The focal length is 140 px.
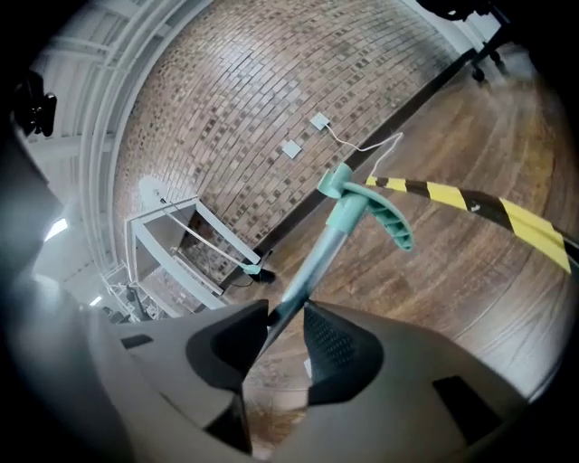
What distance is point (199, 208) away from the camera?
923mm

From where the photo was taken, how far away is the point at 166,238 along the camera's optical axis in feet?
2.868

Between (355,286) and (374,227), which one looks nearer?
(355,286)

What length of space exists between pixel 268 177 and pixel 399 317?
919mm

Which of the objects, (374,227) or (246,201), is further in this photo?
(246,201)

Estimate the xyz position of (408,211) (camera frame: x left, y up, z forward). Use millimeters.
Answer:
(-242, 38, 222)

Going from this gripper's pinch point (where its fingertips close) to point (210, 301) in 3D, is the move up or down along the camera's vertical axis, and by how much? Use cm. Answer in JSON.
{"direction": "down", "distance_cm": 29.7}

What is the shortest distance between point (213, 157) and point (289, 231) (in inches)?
30.88

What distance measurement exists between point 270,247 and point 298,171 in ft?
1.962

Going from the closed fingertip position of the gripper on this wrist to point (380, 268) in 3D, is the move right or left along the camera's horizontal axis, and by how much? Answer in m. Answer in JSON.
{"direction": "right", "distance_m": 0.162}

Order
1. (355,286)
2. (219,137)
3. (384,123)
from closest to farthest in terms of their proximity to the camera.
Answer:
(355,286)
(384,123)
(219,137)

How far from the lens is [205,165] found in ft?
2.877

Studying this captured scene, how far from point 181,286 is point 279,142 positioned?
2071mm

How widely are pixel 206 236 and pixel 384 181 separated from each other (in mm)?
1303

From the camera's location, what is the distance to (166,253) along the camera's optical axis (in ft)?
1.742

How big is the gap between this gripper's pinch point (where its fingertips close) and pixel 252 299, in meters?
0.538

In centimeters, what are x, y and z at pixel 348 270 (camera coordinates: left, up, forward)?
(-12.3, -8.4, 26.0)

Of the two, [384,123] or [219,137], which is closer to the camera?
[384,123]

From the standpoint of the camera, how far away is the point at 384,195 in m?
0.330

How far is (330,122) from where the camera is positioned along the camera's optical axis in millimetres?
685

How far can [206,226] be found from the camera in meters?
1.073

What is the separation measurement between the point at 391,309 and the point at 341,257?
0.181 m

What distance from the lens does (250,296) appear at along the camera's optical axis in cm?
61.5

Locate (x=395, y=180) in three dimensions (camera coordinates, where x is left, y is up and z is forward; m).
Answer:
(-0.315, 0.146, 0.327)

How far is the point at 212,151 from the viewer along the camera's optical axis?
834mm

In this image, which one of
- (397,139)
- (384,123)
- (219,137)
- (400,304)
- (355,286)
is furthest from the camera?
(219,137)

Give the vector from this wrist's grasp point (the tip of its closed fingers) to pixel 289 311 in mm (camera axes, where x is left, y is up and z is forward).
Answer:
(-7, -11, -10)
